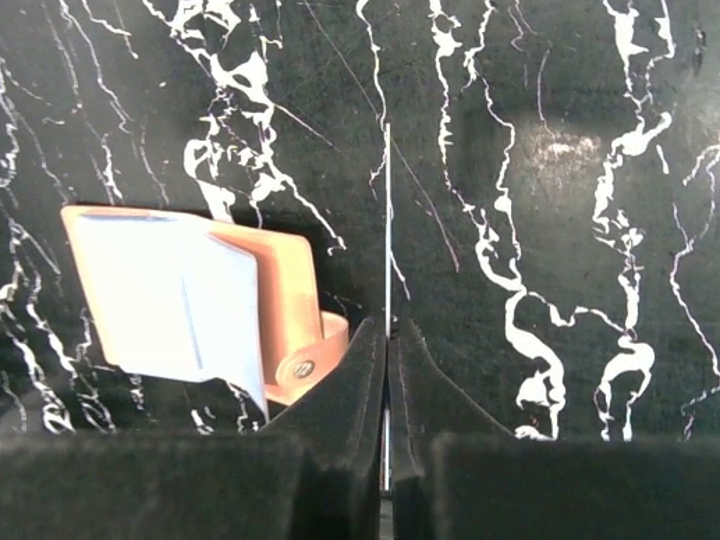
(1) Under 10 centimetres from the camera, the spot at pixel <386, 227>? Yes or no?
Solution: No
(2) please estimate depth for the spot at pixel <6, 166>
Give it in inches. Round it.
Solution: Maybe 14 inches.
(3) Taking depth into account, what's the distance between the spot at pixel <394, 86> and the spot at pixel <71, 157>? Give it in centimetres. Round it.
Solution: Somewhere around 19 centimetres.
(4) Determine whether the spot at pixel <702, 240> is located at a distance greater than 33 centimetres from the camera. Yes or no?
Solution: No
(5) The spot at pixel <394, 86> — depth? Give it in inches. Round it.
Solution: It's 10 inches away.
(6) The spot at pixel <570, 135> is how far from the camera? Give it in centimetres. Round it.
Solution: I'd estimate 23 centimetres.
